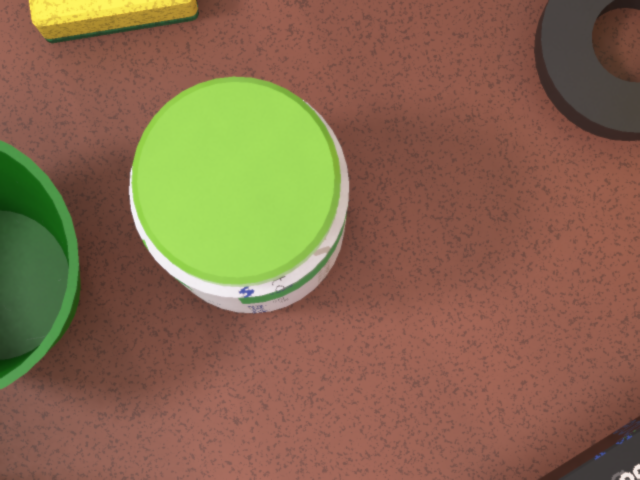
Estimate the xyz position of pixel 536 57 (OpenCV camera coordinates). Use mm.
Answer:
(80, -67, 584)

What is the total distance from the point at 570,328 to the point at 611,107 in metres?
0.08

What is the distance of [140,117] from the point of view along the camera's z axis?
0.59m

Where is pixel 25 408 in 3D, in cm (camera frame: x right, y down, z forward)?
(-10.7, 6.1, 57.5)

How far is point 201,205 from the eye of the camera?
1.536ft

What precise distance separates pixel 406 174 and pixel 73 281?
14.8 cm

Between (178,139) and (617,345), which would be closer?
(178,139)

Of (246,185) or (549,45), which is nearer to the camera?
(246,185)

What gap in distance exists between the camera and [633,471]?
539 mm

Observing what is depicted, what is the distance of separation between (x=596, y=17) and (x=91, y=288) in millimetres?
208

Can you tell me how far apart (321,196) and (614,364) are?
16.3 centimetres

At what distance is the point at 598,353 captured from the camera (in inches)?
22.71

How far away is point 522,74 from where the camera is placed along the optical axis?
0.59 meters

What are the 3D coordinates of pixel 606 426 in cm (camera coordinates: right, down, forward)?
(10.4, 6.8, 57.4)

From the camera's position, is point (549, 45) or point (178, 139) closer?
point (178, 139)

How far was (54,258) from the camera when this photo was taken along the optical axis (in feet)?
1.89

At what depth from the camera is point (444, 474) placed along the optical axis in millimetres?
572

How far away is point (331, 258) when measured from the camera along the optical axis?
0.53 metres

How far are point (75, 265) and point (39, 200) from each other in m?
0.05

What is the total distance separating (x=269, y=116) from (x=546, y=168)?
0.15 meters

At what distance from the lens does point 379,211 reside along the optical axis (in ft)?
1.91
